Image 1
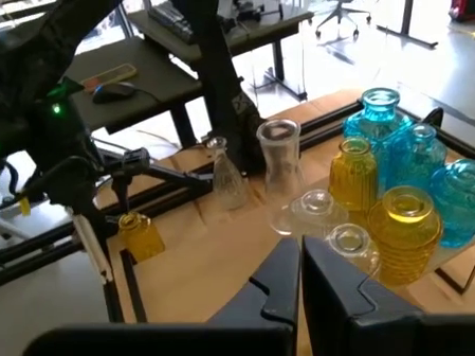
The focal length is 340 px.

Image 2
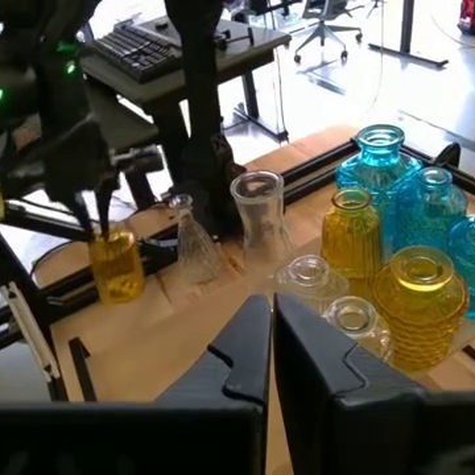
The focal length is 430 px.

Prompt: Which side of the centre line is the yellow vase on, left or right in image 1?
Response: Right

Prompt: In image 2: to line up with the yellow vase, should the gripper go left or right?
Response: Right

